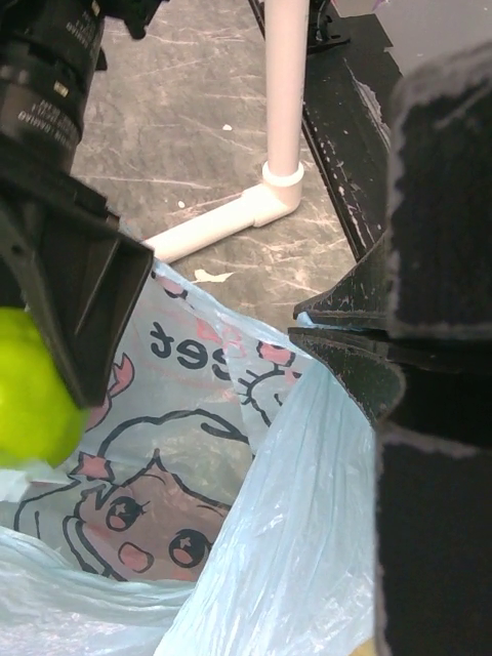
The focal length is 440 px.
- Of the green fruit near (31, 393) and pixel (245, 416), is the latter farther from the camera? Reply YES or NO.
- YES
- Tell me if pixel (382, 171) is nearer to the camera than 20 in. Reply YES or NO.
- YES
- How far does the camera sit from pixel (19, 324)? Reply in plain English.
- It's about 7.5 in away.
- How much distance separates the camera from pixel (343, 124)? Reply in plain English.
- The depth is 16.9 in.
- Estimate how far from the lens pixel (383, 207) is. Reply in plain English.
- Depth: 15.1 in.
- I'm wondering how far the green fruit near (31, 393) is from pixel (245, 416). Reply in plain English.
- Estimated: 6.1 in.
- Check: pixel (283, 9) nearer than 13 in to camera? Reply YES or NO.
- YES
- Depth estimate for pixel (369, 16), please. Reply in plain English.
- Looks like 19.6 in.
